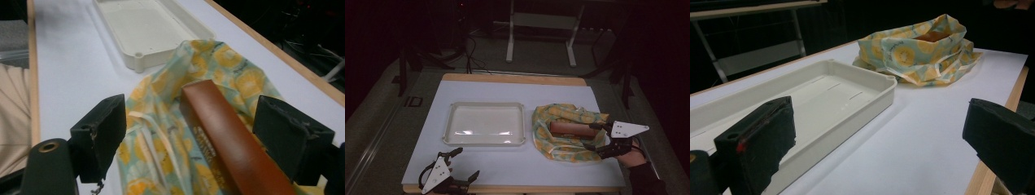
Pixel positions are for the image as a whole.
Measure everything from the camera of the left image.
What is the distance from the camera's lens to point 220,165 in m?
0.198

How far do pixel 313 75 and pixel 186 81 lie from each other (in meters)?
0.356

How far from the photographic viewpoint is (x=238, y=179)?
6.98 inches

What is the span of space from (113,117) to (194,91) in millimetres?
174

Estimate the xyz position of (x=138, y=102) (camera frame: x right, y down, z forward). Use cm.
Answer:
(-5.0, 0.8, 26.4)

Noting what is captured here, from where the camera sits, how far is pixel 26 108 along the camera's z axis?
31.8 centimetres

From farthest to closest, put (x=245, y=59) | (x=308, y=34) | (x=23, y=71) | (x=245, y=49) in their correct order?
(x=308, y=34), (x=245, y=49), (x=23, y=71), (x=245, y=59)

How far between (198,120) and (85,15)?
40.7 cm

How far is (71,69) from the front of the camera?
1.039 feet

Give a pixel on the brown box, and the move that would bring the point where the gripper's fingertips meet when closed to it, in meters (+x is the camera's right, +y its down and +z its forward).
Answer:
(227, 142), offset (0.054, 0.045, 0.088)

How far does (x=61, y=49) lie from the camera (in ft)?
1.144

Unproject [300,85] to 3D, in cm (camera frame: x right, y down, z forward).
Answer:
(27.3, -2.5, 37.3)

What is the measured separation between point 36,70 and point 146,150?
24.9 centimetres

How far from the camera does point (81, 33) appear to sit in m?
0.391

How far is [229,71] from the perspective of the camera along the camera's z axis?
0.304 m

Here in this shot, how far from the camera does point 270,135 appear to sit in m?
0.083

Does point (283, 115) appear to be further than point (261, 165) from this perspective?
No

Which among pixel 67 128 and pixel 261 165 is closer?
pixel 261 165
